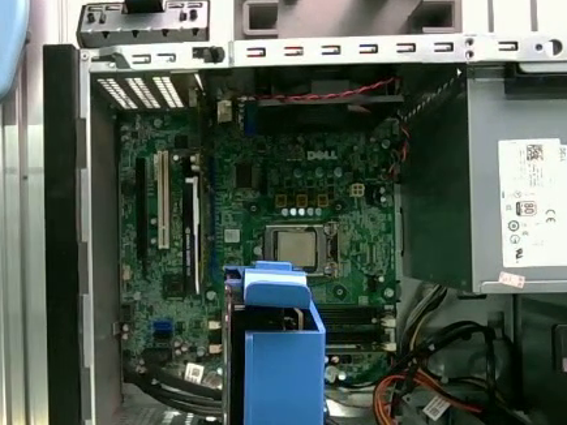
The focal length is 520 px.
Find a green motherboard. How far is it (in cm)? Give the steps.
Location: (241, 196)
Opposite edges: (121, 248), (394, 248)
Size in the image = 394 - 121 = 273 px
Physical size ~ 24.1 cm
Depth = focal length * physical size / size in the image = 520 * 24.1 / 273 = 45.9 cm
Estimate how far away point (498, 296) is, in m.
0.458
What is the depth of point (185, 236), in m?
0.389
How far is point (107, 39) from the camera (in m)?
0.349
